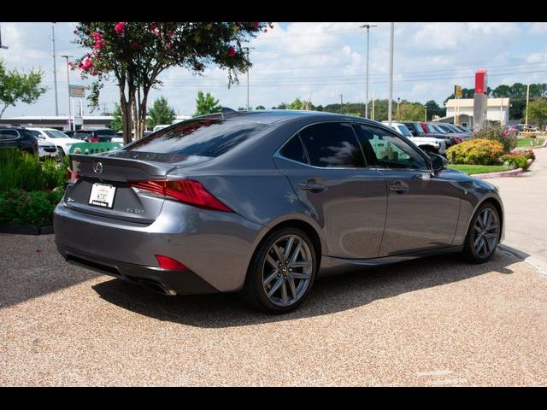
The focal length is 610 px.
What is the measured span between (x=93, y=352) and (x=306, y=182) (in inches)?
81.1

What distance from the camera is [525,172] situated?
859 inches

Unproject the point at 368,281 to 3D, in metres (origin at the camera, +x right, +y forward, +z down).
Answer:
(0.93, 5.93, 0.75)

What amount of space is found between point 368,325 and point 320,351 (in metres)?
0.71

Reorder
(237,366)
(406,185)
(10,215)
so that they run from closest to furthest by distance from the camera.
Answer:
(237,366)
(406,185)
(10,215)

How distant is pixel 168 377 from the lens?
3.58 meters

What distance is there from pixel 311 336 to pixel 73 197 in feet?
7.15

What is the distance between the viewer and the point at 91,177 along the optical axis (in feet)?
15.4

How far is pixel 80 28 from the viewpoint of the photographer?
11352mm

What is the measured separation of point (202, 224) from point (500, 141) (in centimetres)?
2445

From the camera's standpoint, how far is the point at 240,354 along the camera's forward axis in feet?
13.0

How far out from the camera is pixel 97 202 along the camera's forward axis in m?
4.60

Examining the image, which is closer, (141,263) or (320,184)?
(141,263)

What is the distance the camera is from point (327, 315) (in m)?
4.84

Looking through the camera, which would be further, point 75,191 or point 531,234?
point 531,234

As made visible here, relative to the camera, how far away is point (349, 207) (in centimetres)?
521

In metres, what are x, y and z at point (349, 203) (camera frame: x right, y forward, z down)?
(0.65, 5.20, -0.01)

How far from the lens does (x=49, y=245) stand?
7078 mm

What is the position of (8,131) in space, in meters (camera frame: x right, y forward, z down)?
(-10.10, 23.16, -2.81)

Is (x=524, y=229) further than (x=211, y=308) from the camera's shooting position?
Yes

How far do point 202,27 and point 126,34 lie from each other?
1421mm

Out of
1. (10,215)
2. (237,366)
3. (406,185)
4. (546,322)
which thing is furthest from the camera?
(10,215)

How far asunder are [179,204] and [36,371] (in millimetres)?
1379
